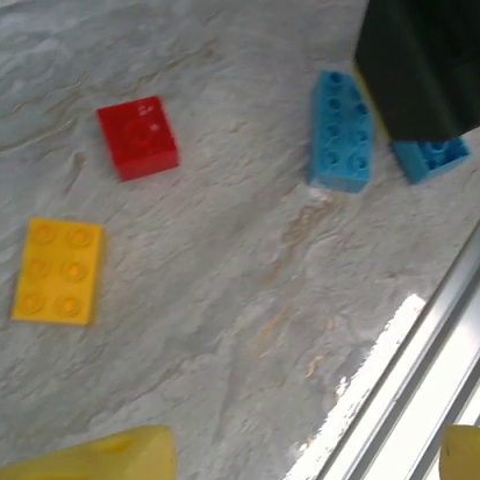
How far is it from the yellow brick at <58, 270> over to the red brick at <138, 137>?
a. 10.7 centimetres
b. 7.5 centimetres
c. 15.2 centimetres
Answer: b
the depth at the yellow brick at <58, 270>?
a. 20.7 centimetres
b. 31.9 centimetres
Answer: a
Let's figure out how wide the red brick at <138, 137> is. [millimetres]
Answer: 31 millimetres
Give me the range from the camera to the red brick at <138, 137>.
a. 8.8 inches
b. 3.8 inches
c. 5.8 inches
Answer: a
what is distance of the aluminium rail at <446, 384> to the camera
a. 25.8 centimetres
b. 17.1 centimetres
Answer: a
